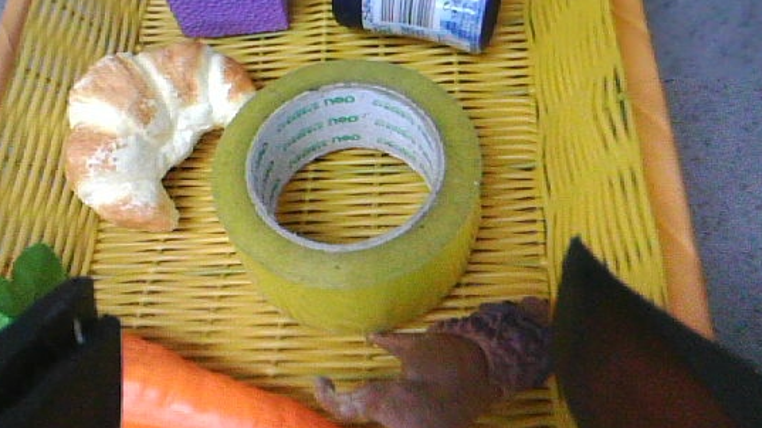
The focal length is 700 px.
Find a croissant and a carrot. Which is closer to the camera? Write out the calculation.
Croissant: at (144, 149), depth ≈ 32.4 cm
Carrot: at (223, 410), depth ≈ 26.2 cm
Comparison: 26.2 < 32.4
Answer: carrot
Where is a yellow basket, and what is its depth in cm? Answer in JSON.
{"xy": [605, 20], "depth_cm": 29.3}
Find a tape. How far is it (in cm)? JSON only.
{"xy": [349, 187], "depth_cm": 34.0}
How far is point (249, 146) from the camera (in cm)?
29.7
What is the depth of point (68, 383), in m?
0.097
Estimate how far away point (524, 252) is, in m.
0.307
